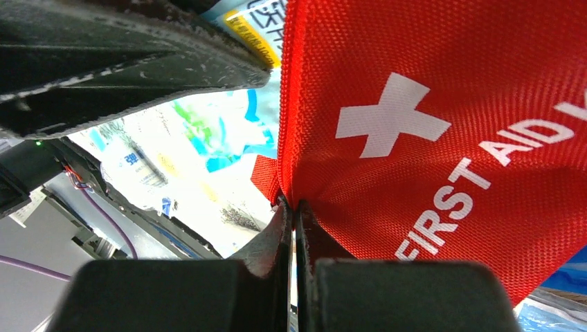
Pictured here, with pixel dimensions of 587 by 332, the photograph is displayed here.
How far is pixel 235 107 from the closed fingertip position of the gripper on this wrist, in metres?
0.063

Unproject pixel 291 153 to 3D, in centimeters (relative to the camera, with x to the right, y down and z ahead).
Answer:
(-0.2, -0.6, 11.1)

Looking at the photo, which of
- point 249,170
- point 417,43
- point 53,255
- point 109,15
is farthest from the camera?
point 53,255

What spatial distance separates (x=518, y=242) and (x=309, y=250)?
76 millimetres

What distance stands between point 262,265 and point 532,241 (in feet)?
0.304

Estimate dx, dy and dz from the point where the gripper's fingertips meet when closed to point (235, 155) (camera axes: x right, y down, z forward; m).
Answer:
(-0.040, -0.027, 0.051)

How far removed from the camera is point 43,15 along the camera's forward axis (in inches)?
2.49

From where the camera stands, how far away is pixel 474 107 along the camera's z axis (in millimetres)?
95

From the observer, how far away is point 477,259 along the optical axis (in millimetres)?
111

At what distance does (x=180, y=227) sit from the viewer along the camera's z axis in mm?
378

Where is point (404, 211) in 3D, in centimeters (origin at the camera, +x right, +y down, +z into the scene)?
(4.4, 1.7, 12.0)

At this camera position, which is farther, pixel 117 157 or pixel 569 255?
pixel 117 157

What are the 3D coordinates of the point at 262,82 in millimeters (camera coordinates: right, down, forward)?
(-13, -32, 110)

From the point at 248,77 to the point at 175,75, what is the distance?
0.078 feet

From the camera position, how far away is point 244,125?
16.7 cm

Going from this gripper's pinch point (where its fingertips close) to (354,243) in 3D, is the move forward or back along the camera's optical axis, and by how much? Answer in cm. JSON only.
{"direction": "back", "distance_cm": 1.8}

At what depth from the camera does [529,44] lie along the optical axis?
0.261 feet

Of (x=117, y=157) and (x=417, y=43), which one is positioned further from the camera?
(x=117, y=157)

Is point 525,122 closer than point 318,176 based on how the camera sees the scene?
Yes

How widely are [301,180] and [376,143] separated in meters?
0.033

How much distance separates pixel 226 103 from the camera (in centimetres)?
16.6

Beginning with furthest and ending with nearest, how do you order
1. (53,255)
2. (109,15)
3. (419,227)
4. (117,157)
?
(53,255) → (117,157) → (419,227) → (109,15)

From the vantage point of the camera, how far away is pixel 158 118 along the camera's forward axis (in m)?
0.225

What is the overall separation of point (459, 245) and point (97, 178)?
46.6 cm

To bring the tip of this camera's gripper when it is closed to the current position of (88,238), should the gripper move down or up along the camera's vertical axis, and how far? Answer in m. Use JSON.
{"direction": "down", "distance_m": 0.475}

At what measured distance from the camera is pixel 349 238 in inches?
5.17

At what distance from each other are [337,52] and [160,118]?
0.175m
